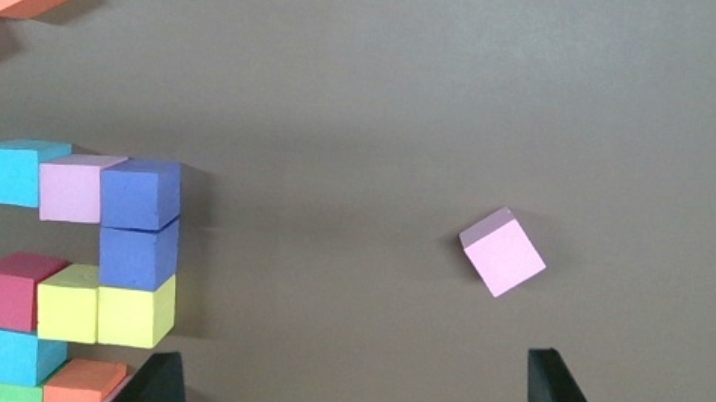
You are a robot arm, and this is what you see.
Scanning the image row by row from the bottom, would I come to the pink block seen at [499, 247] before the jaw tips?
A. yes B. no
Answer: B
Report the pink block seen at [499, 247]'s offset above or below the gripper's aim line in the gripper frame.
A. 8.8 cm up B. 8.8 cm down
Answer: B
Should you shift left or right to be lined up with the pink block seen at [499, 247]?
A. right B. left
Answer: A
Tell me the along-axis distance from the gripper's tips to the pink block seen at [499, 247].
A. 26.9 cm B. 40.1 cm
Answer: B
